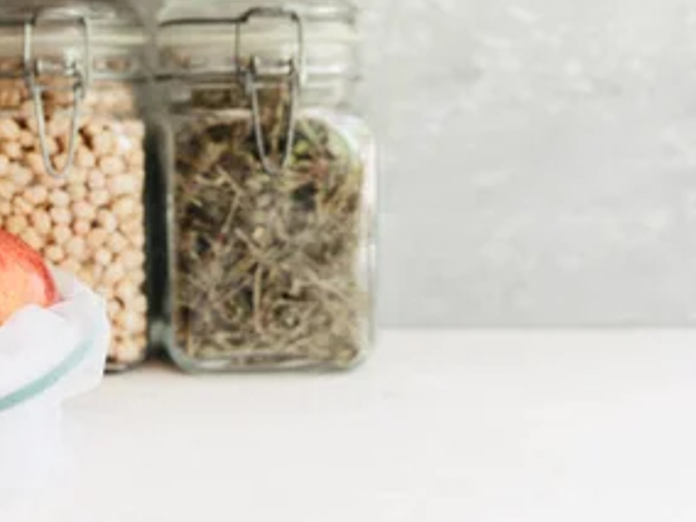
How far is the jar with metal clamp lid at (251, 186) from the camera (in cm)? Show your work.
Edge pixels: (263, 4), (270, 369)
True size ≈ 25.8 cm
Apparent size = √((270 - 263)² + (369 - 4)²) = 365 px
Focal length ≈ 1340 px
Depth = focal length × true size / apparent size = 1340 × 25.8 / 365 = 94.7 cm
